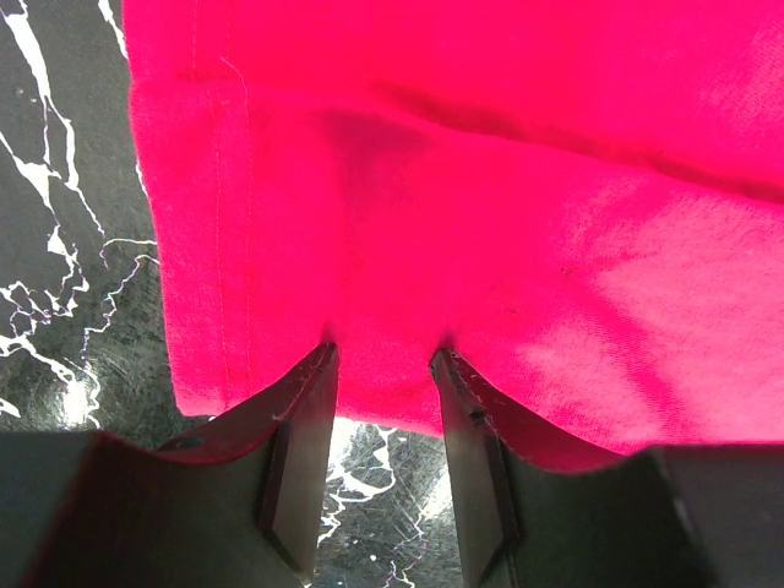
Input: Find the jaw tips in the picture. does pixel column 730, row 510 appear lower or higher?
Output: Lower
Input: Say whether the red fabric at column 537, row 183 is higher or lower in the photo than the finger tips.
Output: Higher
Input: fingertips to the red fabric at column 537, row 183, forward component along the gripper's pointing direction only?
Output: Approx. 0.7 inches
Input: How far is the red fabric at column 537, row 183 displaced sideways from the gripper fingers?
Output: Right 1.5 inches
